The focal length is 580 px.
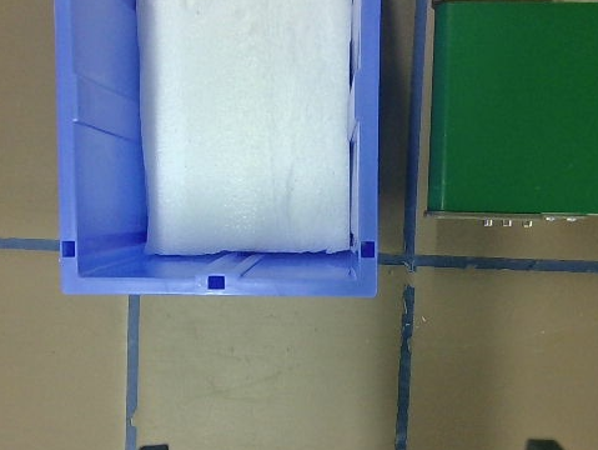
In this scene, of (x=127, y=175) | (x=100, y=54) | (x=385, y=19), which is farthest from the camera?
(x=385, y=19)

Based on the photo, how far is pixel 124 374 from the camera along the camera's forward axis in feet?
1.672

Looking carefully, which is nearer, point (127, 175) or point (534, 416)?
point (127, 175)

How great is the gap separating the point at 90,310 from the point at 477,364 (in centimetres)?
34.1

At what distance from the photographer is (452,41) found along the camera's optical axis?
413 mm

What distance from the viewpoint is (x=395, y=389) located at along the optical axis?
49.7 cm

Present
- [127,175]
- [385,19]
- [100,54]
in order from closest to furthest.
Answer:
[100,54] → [127,175] → [385,19]

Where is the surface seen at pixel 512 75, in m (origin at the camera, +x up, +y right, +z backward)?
(0.105, 0.150, -0.412)

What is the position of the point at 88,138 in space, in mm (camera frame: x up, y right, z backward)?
(57, -139, -385)

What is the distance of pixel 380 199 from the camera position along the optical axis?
1.614 ft

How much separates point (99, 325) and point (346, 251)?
0.753 feet

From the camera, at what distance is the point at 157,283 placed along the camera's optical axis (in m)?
0.363

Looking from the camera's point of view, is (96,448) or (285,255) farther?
(96,448)

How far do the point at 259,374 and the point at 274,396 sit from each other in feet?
0.078

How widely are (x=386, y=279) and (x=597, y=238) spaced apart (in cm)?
17.8

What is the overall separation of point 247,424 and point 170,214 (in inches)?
7.77

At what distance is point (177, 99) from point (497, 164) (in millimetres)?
249

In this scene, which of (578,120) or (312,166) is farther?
(312,166)

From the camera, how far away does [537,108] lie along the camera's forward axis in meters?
0.411

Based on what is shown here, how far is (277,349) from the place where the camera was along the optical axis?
501mm

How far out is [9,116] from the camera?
508mm

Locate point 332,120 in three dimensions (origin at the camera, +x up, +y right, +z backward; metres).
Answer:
(0.082, 0.026, -0.459)

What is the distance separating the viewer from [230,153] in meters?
0.463
